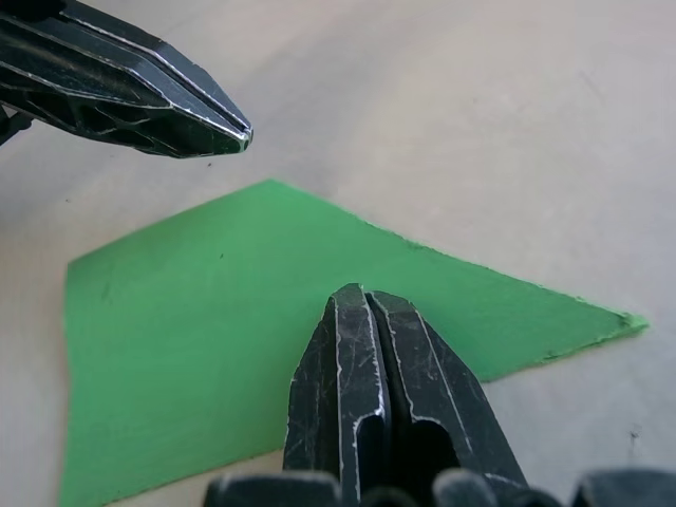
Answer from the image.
> depth of point (x=548, y=87)
Tell me briefly.
Maybe 13.2 centimetres.
> distance from camera to point (x=619, y=387)? Tell me briefly.
8.1 centimetres.
> Need the farther of point (x=62, y=275) and point (x=251, y=289) from the camera. Answer in a sentence.
My answer is point (x=62, y=275).
> Camera distance of point (x=545, y=411)? Tell me briefly.
Close to 8.2 centimetres.
> what is distance of point (x=264, y=261) to the camera
Tell me briefly.
About 12.2 centimetres from the camera.
> How far back from the lens is point (x=174, y=337)? Answer in a sentence.
I'd estimate 11.5 centimetres.
